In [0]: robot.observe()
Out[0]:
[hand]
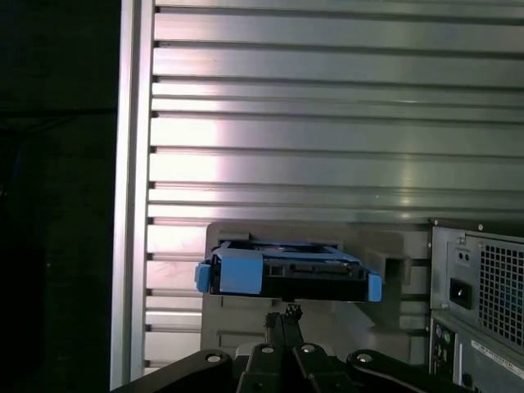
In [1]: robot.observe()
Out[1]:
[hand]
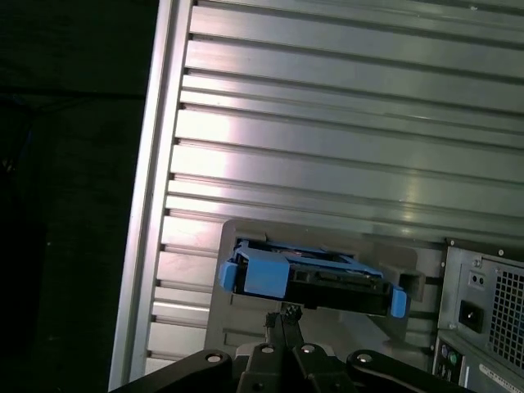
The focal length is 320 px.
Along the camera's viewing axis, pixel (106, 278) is 113.9 cm out.
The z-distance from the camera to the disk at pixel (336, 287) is 20.5 cm.
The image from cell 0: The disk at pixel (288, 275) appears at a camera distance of 20.6 cm.
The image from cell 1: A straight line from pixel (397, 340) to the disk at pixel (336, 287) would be 20.6 cm long.
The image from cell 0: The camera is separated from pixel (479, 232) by 27.5 cm.
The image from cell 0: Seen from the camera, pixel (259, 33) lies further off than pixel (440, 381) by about 26.7 cm.
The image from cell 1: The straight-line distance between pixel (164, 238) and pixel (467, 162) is 35.1 cm.
